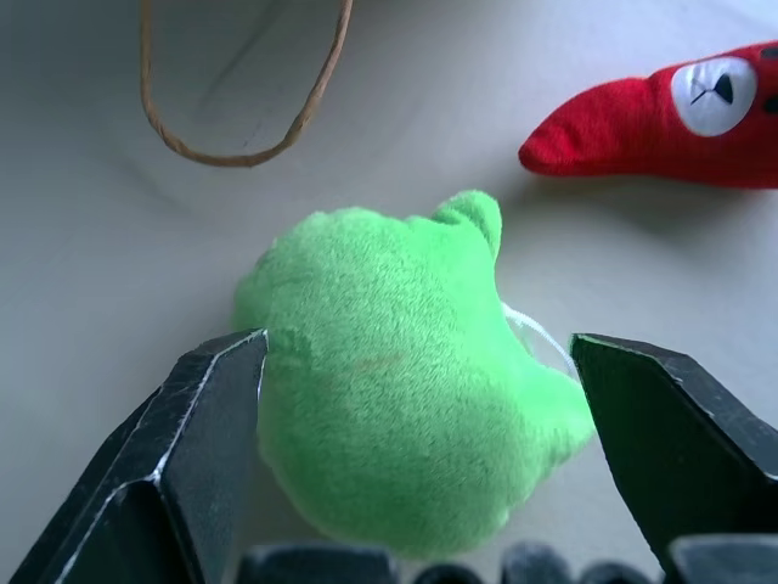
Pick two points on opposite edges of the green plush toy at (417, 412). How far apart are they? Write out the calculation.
Real size ≈ 9.2 cm
Opposite edges: (326, 213), (477, 543)
Size in pixels = √((477 - 326)² + (543 - 213)²) = 363 px
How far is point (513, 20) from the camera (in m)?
0.224
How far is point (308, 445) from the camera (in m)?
0.111
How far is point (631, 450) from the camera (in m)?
0.083
